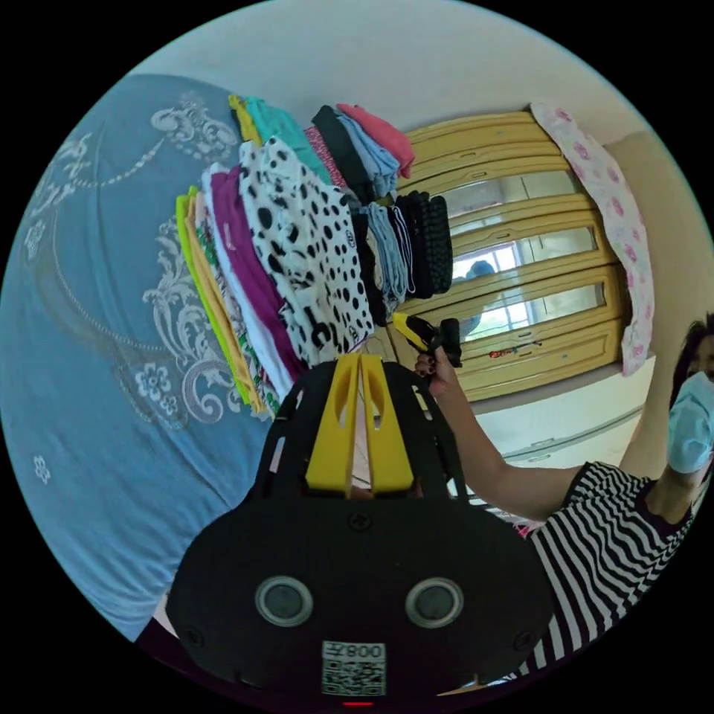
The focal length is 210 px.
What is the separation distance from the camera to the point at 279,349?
272mm

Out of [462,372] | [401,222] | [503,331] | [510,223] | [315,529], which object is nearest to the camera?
[315,529]

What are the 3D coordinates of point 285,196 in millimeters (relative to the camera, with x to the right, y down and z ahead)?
(-110, -241, 234)

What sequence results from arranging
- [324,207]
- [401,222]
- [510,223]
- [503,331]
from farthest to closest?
[503,331] → [510,223] → [401,222] → [324,207]

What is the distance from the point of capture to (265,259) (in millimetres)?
236

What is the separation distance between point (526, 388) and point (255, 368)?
1751 mm

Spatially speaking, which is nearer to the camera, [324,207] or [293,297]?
[293,297]

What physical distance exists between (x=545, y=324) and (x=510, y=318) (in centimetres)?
26.5

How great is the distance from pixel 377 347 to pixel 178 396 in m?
1.28

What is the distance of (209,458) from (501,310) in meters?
1.51

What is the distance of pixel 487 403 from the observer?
4.980 feet

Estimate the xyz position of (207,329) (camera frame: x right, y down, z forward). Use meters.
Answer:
(-0.221, -0.048, 0.249)

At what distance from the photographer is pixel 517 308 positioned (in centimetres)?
108.8

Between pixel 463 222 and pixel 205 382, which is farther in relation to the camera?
pixel 463 222

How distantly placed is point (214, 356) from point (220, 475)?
166 mm

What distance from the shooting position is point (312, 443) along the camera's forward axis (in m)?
0.07

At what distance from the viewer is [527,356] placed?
1.19 m

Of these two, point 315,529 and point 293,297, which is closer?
point 315,529

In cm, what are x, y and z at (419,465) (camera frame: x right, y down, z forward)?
(2.0, 3.6, 6.6)

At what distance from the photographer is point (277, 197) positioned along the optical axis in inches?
8.99

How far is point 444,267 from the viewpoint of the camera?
714mm

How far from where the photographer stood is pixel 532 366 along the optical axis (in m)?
1.20

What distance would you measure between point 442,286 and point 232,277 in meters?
0.74
